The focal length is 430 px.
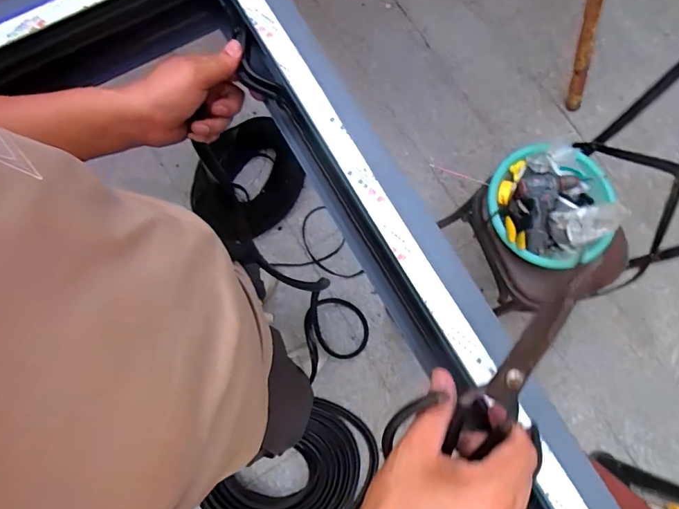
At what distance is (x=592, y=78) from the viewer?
68.94 inches

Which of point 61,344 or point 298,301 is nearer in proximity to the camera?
point 61,344

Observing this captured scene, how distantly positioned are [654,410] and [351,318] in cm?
108.9

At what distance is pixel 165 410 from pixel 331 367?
123.4 centimetres

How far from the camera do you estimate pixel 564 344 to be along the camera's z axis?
58.12 inches

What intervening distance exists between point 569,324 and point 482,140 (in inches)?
30.22

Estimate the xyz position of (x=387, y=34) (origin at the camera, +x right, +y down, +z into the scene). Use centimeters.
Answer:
(19.8, -90.6, 175.0)

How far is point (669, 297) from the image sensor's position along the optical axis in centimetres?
152.5

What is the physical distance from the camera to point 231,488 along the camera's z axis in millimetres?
1417

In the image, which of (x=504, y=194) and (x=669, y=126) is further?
(x=669, y=126)

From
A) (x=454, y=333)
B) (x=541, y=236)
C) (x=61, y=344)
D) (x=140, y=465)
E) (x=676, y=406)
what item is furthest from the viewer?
(x=676, y=406)

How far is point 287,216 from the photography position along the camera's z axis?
1.599 metres

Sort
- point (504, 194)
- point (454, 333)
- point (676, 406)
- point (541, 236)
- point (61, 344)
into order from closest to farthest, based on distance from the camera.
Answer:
point (61, 344)
point (454, 333)
point (541, 236)
point (504, 194)
point (676, 406)

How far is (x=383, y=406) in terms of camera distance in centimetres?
144.5

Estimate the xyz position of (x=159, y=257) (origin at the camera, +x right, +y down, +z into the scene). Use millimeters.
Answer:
(-145, 3, 348)

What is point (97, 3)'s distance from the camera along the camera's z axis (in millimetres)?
466

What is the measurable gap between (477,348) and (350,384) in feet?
3.808

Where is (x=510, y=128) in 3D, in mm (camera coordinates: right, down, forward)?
(670, -494, 1650)

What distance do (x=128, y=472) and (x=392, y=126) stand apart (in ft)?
5.405

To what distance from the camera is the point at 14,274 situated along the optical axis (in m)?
0.229

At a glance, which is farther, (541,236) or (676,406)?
(676,406)

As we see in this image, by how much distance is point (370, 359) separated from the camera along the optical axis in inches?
58.88

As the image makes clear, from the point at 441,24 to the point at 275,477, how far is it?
1.874 m
